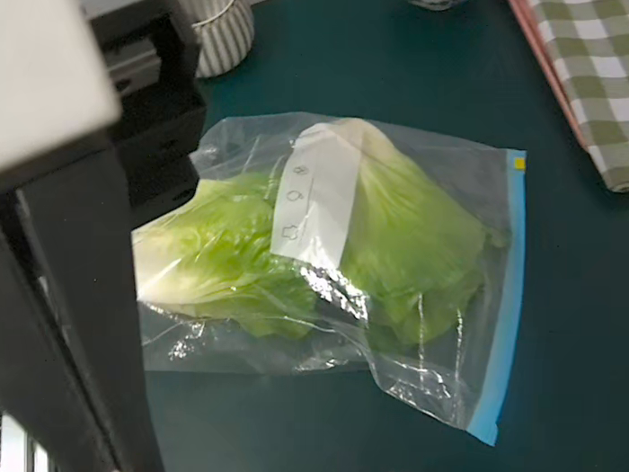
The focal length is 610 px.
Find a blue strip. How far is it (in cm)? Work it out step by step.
Position in the image: (504, 344)
Endpoints: (483, 442), (524, 170)
Size in the image = sqrt((524 - 483)^2 + (442 - 170)^2) = 275 px
Actual size: about 21.8 cm
Distance = focal length * actual size / size in the image = 610 * 21.8 / 275 = 48.4 cm
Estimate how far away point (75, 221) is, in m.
0.119
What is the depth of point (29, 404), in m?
0.119
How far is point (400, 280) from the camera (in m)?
0.409
